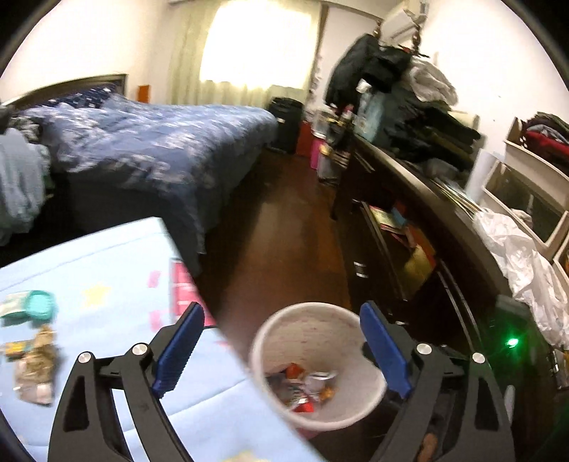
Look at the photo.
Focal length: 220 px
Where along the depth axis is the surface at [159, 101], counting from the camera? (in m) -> Around 2.389m
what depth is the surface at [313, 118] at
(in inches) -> Around 88.9in
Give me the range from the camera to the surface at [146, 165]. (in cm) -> Around 46.5cm
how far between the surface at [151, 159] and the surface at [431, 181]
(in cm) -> Around 84.5cm
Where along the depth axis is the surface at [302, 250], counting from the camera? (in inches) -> Around 46.5in
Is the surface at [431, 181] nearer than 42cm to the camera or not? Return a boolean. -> False
